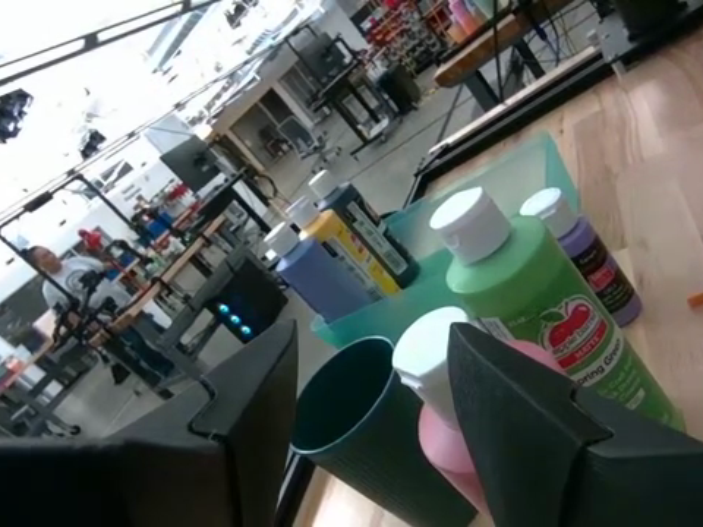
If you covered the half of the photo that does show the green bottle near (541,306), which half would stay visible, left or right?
left

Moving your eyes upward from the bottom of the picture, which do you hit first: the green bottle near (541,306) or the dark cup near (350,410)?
the dark cup

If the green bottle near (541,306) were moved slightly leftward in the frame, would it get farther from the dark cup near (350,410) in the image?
no

